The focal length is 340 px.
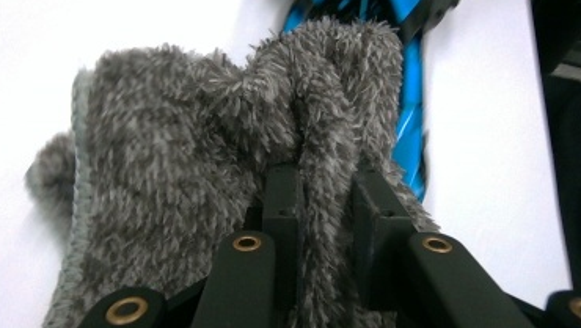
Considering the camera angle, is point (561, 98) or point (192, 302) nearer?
point (192, 302)

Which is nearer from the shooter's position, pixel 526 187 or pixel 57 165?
pixel 57 165

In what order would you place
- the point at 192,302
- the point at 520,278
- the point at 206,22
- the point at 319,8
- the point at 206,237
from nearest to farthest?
1. the point at 192,302
2. the point at 206,237
3. the point at 520,278
4. the point at 319,8
5. the point at 206,22

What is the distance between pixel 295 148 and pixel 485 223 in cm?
9.2

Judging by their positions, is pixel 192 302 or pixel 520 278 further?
pixel 520 278

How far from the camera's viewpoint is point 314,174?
95 millimetres

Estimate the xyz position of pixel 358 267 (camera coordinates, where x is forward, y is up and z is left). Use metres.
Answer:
(0.084, -0.026, -0.017)

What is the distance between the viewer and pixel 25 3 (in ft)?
0.562

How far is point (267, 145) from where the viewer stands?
0.336 feet

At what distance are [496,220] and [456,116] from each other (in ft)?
0.169

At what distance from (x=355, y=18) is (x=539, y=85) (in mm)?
106

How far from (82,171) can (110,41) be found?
0.296 feet

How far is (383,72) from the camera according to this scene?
4.43 inches

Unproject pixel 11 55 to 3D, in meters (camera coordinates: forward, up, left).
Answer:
(0.157, 0.050, 0.129)

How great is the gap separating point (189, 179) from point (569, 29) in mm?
484

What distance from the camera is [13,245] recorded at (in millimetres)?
121

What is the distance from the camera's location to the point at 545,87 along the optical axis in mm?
325

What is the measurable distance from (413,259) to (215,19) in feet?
0.522

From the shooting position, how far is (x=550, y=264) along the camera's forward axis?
13.5cm

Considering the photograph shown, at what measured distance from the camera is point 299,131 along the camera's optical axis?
0.106 m

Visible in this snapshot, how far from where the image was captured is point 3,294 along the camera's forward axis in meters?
0.114

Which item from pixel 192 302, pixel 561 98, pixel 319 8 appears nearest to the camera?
pixel 192 302

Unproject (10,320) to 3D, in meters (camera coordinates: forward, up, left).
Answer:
(0.111, -0.052, 0.092)
